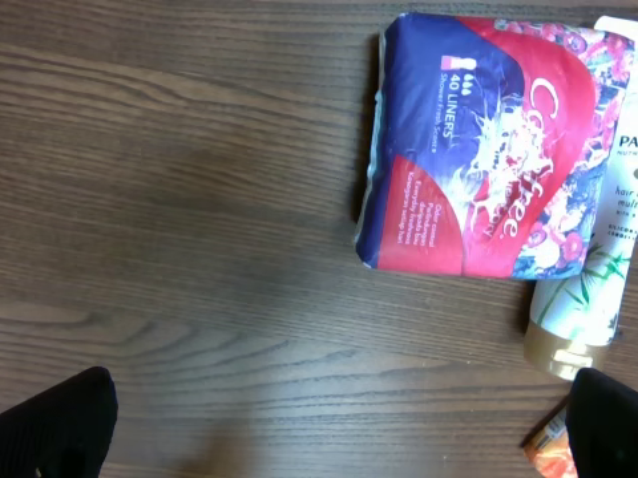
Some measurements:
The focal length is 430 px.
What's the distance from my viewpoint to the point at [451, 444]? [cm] 32.8 cm
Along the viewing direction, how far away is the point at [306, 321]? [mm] 301 mm
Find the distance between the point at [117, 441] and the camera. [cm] 32.4 cm
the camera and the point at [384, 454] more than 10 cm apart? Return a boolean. True
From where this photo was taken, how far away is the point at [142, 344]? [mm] 304 mm
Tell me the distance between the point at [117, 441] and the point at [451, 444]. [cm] 25.2 cm
